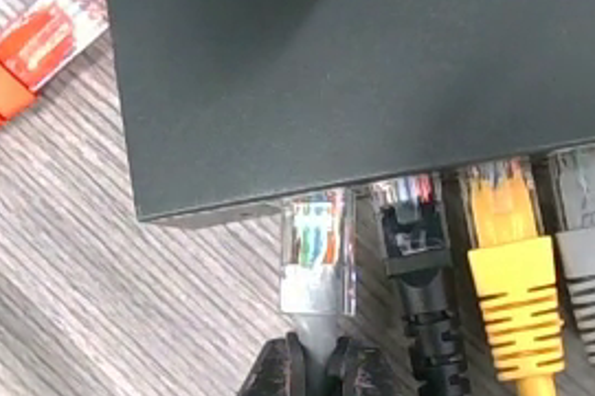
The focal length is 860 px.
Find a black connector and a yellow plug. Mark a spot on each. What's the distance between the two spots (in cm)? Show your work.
Black connector: at (411, 201), depth ≈ 13.6 cm
Yellow plug: at (512, 260), depth ≈ 13.4 cm
Offset across the image ≈ 1.8 cm
Depth offset = 13.6 − 13.4 = 0.2 cm
Total distance = √(offset across the image² + depth offset²) = √(1.8² + 0.2²) = 1.8 cm
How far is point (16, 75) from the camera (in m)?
0.157
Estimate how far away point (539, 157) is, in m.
0.132
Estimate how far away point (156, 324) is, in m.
0.163
